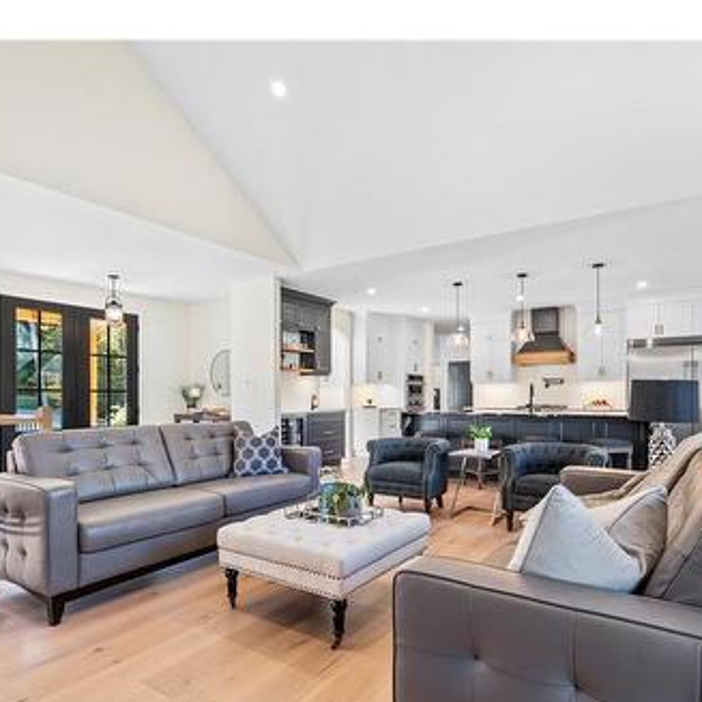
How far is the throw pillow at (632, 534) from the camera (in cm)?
143.5
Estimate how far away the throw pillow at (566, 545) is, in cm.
127.5
